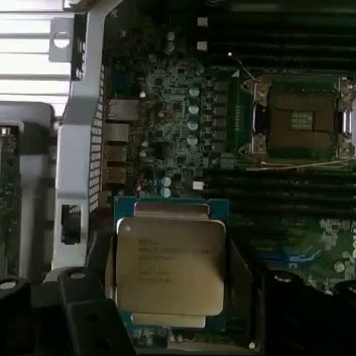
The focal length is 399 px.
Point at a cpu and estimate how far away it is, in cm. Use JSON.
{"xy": [171, 269], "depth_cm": 13.6}
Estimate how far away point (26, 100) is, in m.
0.378
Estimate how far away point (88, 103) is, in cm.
21.0
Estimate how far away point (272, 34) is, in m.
0.339
